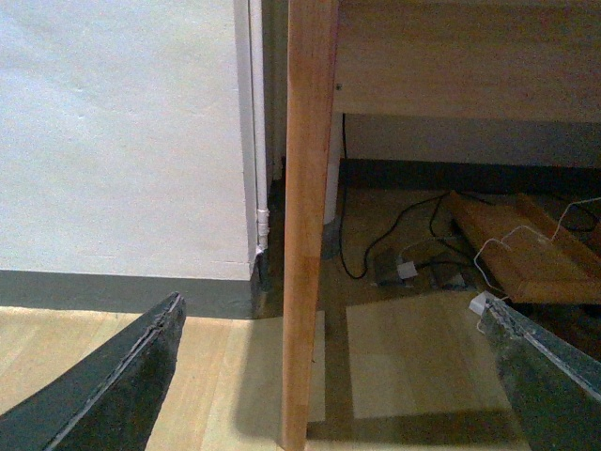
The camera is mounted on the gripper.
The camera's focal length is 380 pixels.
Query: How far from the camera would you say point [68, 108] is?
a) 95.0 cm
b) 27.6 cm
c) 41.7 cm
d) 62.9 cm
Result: d) 62.9 cm
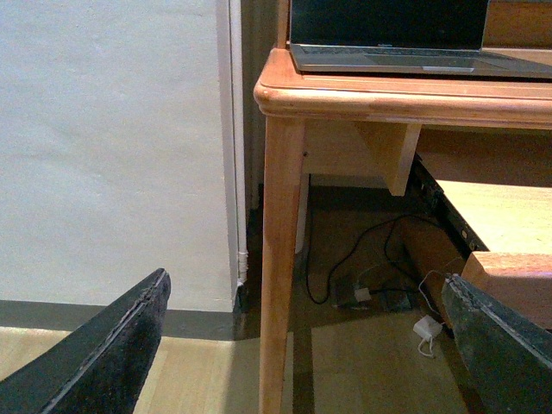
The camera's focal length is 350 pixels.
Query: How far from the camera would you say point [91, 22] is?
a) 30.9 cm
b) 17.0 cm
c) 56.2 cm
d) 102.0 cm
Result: c) 56.2 cm
